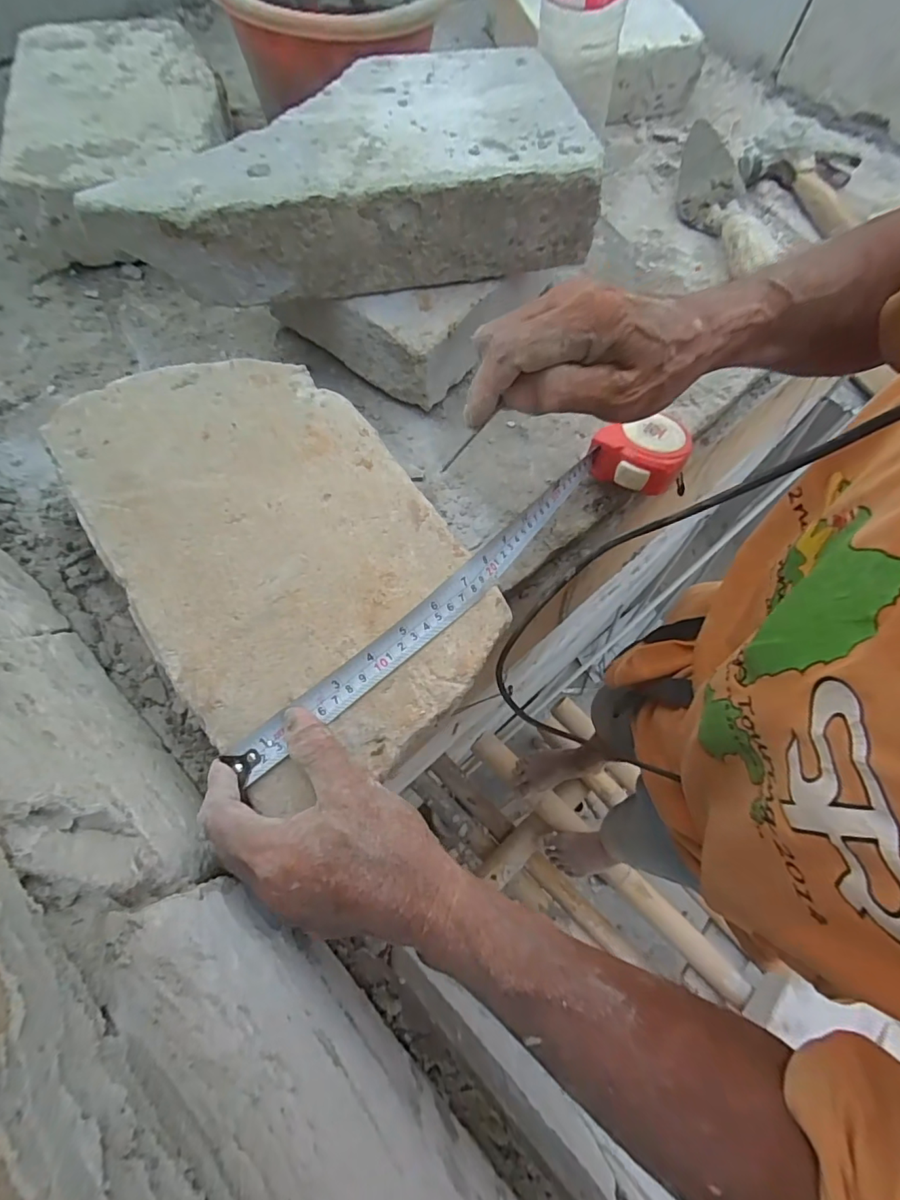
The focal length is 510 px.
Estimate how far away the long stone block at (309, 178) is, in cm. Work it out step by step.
Edge pixels: (78, 216), (600, 147)
True span ≈ 44.3 cm
Span in pixels = √((600 − 78)² + (216 − 147)²) = 527 px
Depth = focal length × true span ÷ span in pixels = 510 × 44.3 ÷ 527 = 42.9 cm
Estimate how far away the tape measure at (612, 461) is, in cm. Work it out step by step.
Edge pixels: (221, 758), (683, 427)
True span ≈ 39.4 cm
Span in pixels = √((683 − 221)² + (758 − 427)²) = 568 px
Depth = focal length × true span ÷ span in pixels = 510 × 39.4 ÷ 568 = 35.4 cm
